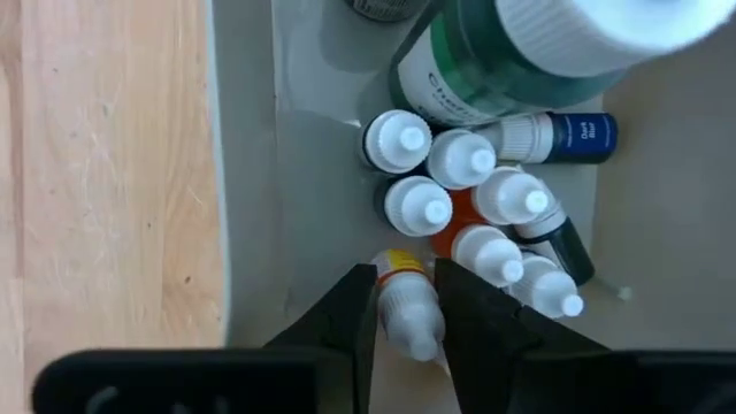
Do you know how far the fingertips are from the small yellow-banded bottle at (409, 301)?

2.1cm

